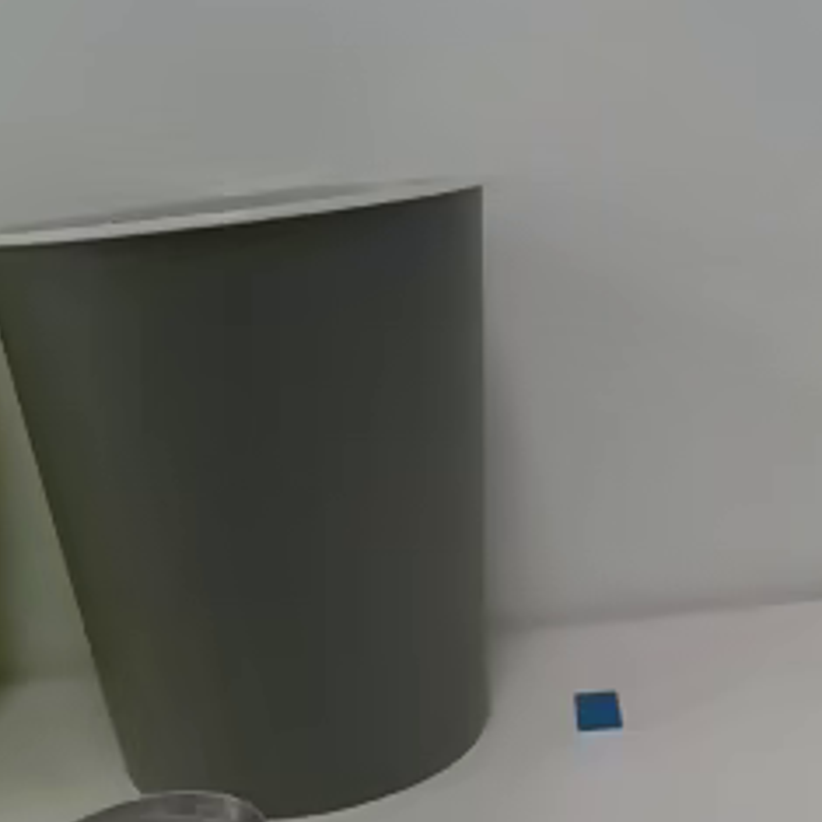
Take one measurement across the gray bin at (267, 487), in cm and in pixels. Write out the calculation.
Real span ~ 16.5 cm
Opposite edges: (59, 523), (484, 488)
Span in pixels = sqrt((484 - 59)**2 + (523 - 488)**2) = 426 px
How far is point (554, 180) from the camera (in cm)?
64.3
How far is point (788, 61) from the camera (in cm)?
63.1
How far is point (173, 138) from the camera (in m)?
0.635
